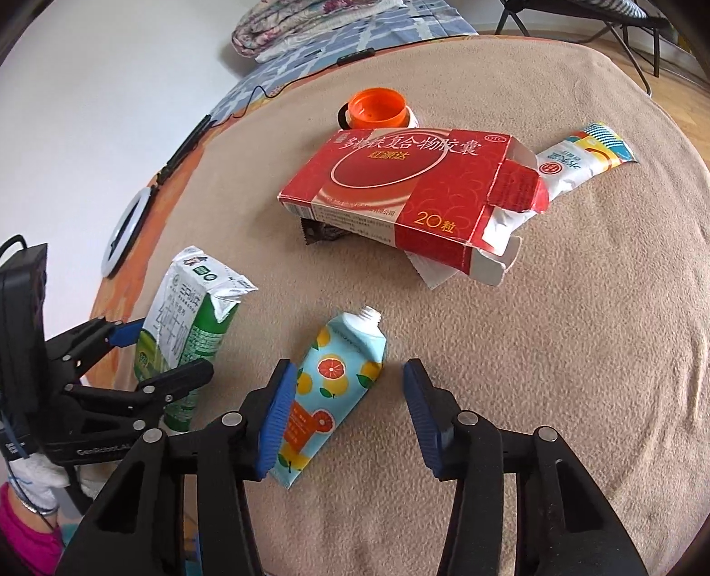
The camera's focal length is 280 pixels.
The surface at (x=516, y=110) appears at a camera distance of 6.4 in.
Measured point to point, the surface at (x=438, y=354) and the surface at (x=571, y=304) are 2.8 in apart.
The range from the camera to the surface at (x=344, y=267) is 6.5 in.
